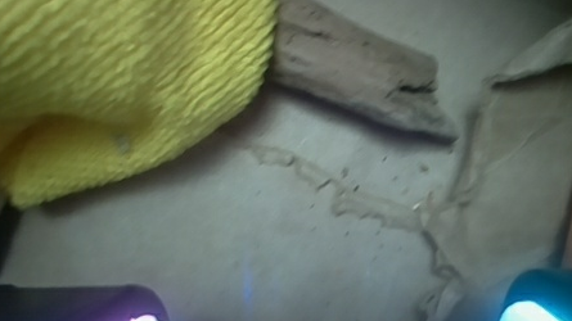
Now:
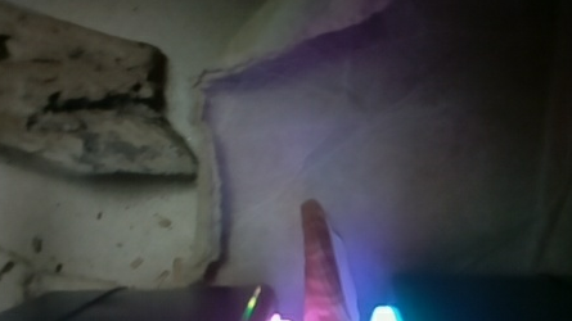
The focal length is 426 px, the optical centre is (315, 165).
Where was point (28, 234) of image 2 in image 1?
[340, 165]
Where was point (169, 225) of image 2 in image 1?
[426, 170]
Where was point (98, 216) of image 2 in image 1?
[384, 159]
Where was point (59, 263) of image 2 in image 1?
[357, 185]
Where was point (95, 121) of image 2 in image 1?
[414, 99]
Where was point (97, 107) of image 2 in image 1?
[412, 91]
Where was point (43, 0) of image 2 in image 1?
[361, 20]
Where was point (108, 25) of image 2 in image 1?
[401, 41]
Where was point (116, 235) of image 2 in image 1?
[394, 172]
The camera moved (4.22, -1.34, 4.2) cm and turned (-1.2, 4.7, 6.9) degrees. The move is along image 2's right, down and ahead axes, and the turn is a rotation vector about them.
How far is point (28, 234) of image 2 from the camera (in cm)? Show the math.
Same point in image 1: (340, 165)
Lens distortion: too large to triangulate
Depth by eye ≈ 6.4 cm
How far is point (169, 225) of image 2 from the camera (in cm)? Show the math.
Same point in image 1: (426, 170)
Lens distortion: small
Without the rotation = (426, 170) rotated by (1.2, -4.7, -6.9) degrees = (389, 150)
Disparity in x = 389 − 169 = 220 px
Pixels from centre = 389 − 315 = 74 px
Depth = (focal length × move right − pixels from centre × move ahead) ÷ disparity = (426 × 4.22 − 74 × 4.2) ÷ 220 = (1797.72 − 310.8) ÷ 220 = 1486.92 ÷ 220 = 6.8 cm
